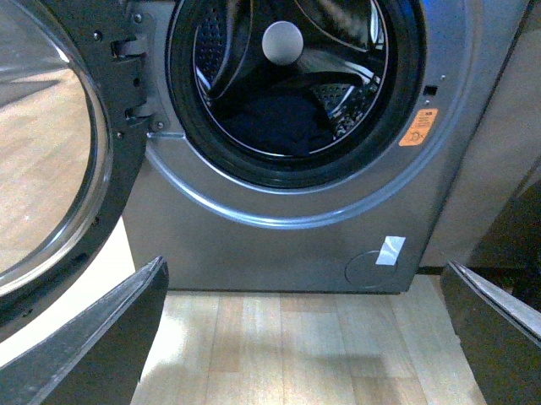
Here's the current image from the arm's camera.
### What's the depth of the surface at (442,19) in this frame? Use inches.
17.6 inches

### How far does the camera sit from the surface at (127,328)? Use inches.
3.0 inches

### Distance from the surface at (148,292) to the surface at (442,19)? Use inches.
20.6 inches

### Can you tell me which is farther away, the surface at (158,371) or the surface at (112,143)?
the surface at (158,371)

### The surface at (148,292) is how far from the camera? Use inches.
3.4 inches

